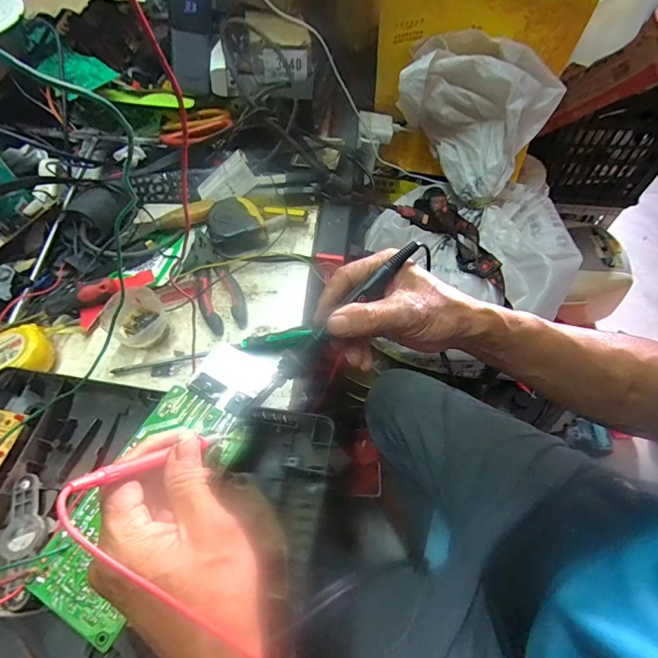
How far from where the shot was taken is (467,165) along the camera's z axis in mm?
646

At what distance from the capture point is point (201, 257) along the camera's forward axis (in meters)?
0.492

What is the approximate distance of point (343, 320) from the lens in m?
0.311

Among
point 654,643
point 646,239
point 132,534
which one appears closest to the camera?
point 132,534

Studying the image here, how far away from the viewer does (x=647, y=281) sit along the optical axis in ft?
3.934

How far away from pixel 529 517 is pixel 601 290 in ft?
2.425

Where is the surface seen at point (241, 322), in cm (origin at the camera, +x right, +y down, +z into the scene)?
(-10.1, -0.7, 45.0)

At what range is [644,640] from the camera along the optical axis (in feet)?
0.906

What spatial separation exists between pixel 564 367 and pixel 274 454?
0.915 ft

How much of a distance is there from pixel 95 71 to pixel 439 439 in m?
0.658

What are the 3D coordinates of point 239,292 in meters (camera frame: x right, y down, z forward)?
(-0.105, -0.043, 0.460)

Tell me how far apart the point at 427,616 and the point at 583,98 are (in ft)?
2.913

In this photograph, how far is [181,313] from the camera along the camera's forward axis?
466mm

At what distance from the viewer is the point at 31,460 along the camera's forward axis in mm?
361

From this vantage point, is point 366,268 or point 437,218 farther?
point 437,218

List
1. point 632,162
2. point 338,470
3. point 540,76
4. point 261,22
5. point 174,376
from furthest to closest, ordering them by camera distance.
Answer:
point 632,162 > point 338,470 > point 540,76 > point 261,22 > point 174,376

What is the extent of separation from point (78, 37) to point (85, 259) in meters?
0.335

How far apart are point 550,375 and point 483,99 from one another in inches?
17.93

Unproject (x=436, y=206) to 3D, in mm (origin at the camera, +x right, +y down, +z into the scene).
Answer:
(170, -193, 618)

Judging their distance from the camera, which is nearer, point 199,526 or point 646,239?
point 199,526

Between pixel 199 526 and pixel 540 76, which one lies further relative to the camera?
pixel 540 76

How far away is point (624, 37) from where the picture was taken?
63.3cm

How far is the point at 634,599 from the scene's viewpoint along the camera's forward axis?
309 millimetres
